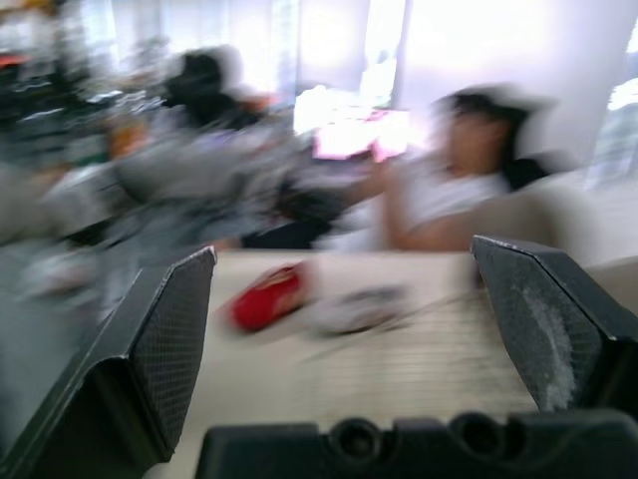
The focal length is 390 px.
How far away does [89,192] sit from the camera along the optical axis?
1.367ft

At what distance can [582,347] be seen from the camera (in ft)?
0.208

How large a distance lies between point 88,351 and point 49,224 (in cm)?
42.5

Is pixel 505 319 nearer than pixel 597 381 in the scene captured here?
No

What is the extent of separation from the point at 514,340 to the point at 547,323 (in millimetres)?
13

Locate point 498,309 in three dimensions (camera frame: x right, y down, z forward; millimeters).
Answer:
(41, 16, 91)

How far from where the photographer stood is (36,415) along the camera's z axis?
54 mm

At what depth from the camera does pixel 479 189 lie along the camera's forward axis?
0.999 metres

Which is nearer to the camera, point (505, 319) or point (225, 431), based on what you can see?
point (225, 431)

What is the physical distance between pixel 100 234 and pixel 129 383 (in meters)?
0.430

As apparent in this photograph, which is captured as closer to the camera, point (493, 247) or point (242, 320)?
point (493, 247)

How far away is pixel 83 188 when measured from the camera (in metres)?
0.415

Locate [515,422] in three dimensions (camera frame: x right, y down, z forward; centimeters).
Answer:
(2.5, 2.3, 5.0)

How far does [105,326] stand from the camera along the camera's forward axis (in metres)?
0.064

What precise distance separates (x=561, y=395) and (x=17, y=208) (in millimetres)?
464

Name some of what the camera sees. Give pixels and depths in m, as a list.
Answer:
- person [449, 191]: 1.017 m

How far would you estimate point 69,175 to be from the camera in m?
0.426

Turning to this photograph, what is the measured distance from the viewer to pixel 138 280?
2.91 inches
